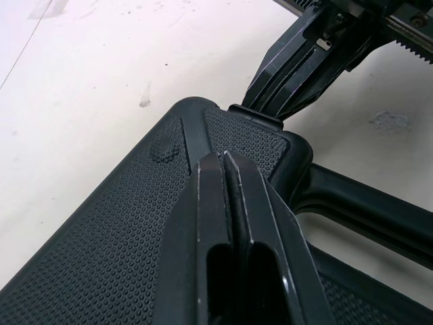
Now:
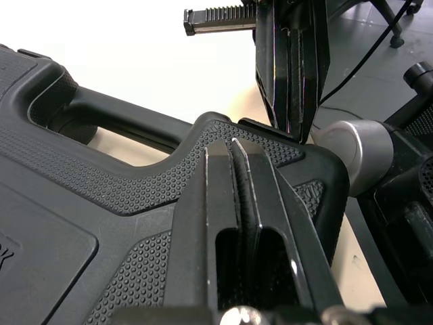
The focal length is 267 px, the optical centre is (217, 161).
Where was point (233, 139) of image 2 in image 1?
on the gripper
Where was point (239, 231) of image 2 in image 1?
on the gripper
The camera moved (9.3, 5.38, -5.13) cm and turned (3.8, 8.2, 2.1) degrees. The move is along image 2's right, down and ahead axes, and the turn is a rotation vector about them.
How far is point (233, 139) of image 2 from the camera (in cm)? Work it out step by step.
Match in image 1: it moves with the camera, so can't triangulate
Depth by eye ≈ 10.1 cm
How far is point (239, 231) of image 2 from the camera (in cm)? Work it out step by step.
Match in image 1: it moves with the camera, so can't triangulate
Depth by eye ≈ 6.0 cm
